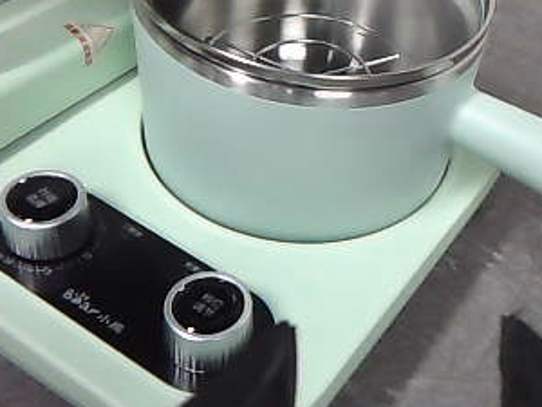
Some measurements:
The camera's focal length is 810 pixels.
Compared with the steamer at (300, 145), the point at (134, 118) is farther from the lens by 4 inches.
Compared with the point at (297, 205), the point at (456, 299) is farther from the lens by 3 inches.
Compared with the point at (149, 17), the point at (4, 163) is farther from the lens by 2 inches.
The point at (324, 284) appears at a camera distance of 14 inches.
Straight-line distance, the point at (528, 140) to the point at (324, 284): 4 inches.
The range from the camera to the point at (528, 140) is 13 inches.
